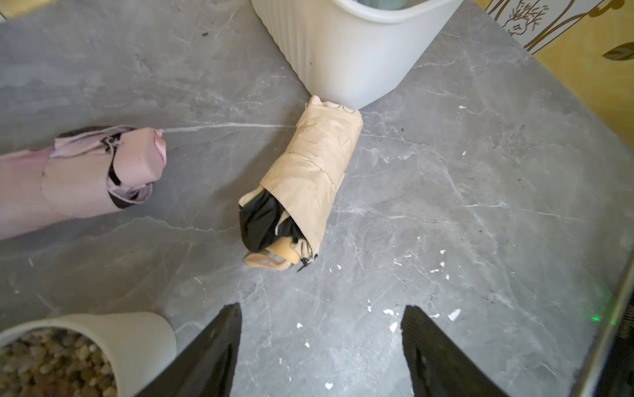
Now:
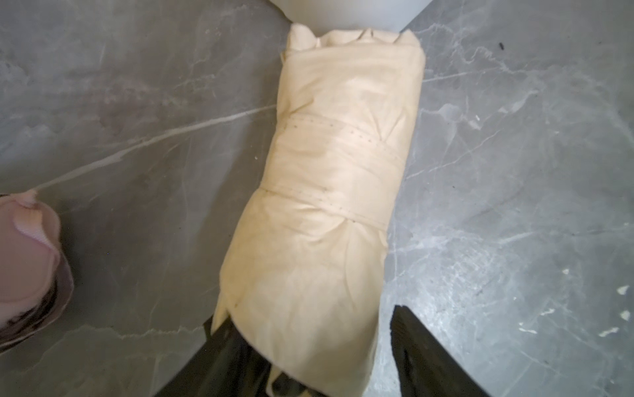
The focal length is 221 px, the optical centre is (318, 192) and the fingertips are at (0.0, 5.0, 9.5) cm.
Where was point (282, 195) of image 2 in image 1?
[298, 153]
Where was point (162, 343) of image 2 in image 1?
[197, 236]
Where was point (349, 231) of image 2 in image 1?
[321, 174]
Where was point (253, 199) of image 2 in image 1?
[282, 155]
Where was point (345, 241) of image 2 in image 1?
[319, 176]
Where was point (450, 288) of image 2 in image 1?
[363, 235]
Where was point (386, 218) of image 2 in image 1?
[336, 179]
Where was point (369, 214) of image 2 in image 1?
[330, 172]
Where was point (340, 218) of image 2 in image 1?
[319, 168]
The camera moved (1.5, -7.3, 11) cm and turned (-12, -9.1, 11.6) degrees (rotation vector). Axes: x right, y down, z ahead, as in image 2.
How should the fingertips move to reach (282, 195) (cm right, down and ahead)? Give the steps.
In image 1: (298, 153)
Lens distortion: small, but non-square pixels can throw off triangulation
Depth by eye ~ 8.1 cm
Right of the camera = (x - centre x) * depth / focal length = (282 - 318) * 8.1 / 221 = -1.3 cm
Down from the camera = (y - centre y) * depth / focal length = (195 - 192) * 8.1 / 221 = 0.1 cm
From the fingertips = (right, down, depth) - fingertips = (-1.3, 0.1, 8.1) - (0.0, 5.0, 9.5) = (-1.3, -4.9, -1.4) cm
Is that point where the fingertips would close? no
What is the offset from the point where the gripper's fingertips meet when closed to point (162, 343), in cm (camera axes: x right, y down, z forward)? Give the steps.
In image 1: (197, 236)
Lens distortion: small
With the camera's turn undone = (197, 236) rotated by (12, 9.1, -11.6) degrees = (247, 206)
Shift in y = 206 - 343 = -137 px
Pixels from centre = 206 - 192 = 14 px
Depth = (focal length * move down - pixels from centre * move ahead) / shift = (221 * (-7.3) - 14 * 11) / (-137) = (-1613.3 - 154) / (-137) = -1767.3 / (-137) = 12.9 cm
Right of the camera ~ -9.1 cm
Down from the camera ~ 8.3 cm
From the fingertips = (right, down, depth) - fingertips = (-9.1, 8.3, 12.9) - (0.0, 5.0, 9.5) = (-9.1, 3.3, 3.4) cm
Is that point where the fingertips would close? no
